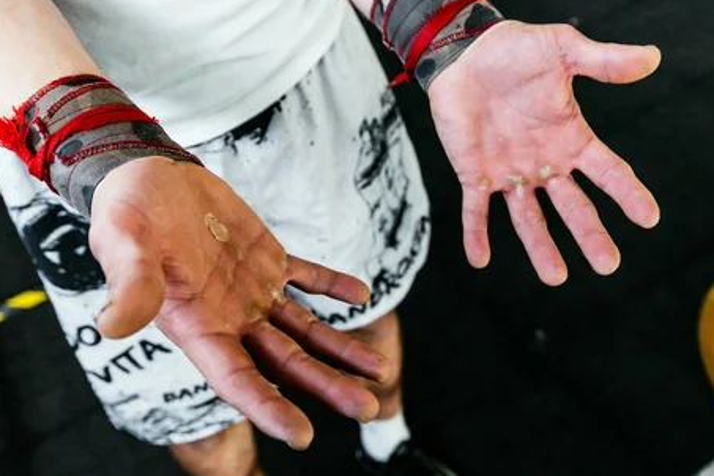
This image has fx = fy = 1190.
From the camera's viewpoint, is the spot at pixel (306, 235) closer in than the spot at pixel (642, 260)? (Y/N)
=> Y.
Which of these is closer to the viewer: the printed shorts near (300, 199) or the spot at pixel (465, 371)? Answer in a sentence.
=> It's the printed shorts near (300, 199).
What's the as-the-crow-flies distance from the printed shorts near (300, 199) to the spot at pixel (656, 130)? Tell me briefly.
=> Roughly 1.2 m.
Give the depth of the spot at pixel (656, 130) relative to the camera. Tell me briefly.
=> 2.4 m, roughly.
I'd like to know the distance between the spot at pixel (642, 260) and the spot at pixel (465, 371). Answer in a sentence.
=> I get 0.4 m.
